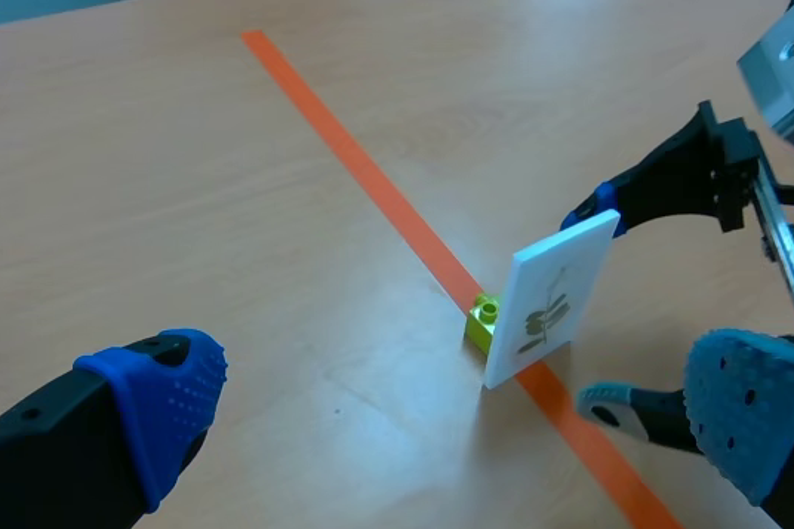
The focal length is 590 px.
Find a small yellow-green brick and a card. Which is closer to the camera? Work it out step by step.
Small yellow-green brick: pixel (482, 322), depth ≈ 30.3 cm
Card: pixel (553, 300), depth ≈ 26.8 cm
Compare the depths: 26.8 < 30.3
Closer: card
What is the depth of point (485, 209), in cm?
36.6
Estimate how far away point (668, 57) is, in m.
0.465
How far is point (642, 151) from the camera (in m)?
0.402
